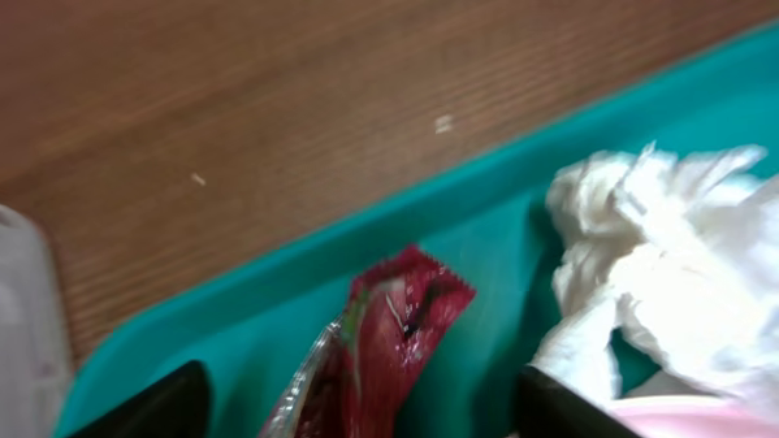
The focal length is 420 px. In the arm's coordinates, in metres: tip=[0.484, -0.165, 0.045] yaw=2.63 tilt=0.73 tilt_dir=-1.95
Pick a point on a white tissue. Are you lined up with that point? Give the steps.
White tissue: pixel (667, 273)
Going straight down, the gripper lands at: (377, 374)
Gap right in the image ≈ 0.076 m
Gap up in the image ≈ 0.026 m
Image right, in the arm's axes = (cos(yaw), sin(yaw)) = (cos(2.63), sin(2.63)) = (-0.872, 0.490)
Image up, in the arm's axes = (-sin(yaw), cos(yaw)) = (-0.490, -0.872)
Move = gap right × image right + gap up × image up = 0.076 × (-0.872, 0.490) + 0.026 × (-0.490, -0.872) = (-0.079, 0.015) m
Target = tip + move = (0.484, -0.165) + (-0.079, 0.015) = (0.405, -0.150) m
Distance to move = √((-0.079)² + 0.015²) = 0.080 m
Lined up (within 0.02 m)? 0.080 ≥ 0.02, so no
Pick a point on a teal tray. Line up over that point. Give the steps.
Teal tray: pixel (242, 324)
Going straight down, the gripper lands at: (377, 374)
Gap right in the image ≈ -0.048 m
Gap up in the image ≈ 0.016 m
Image right, in the arm's axes = (cos(yaw), sin(yaw)) = (cos(2.63), sin(2.63)) = (-0.872, 0.490)
Image up, in the arm's axes = (-sin(yaw), cos(yaw)) = (-0.490, -0.872)
Move = gap right × image right + gap up × image up = -0.048 × (-0.872, 0.490) + 0.016 × (-0.490, -0.872) = (0.034, -0.037) m
Target = tip + move = (0.484, -0.165) + (0.034, -0.037) = (0.518, -0.202) m
Distance to move = √(0.034² + (-0.037)²) = 0.050 m
Lined up already (within 0.02 m)? 0.050 ≥ 0.02, so no
